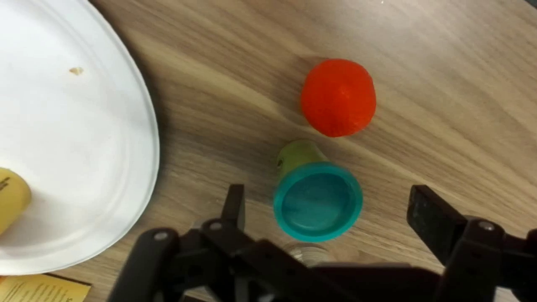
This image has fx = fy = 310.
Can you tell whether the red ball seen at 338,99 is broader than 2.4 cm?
yes
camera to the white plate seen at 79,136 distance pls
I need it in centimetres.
Close to 20 cm.
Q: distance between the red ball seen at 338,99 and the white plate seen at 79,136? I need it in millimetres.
164 mm or so.
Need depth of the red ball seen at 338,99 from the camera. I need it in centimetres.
Its depth is about 16 cm.
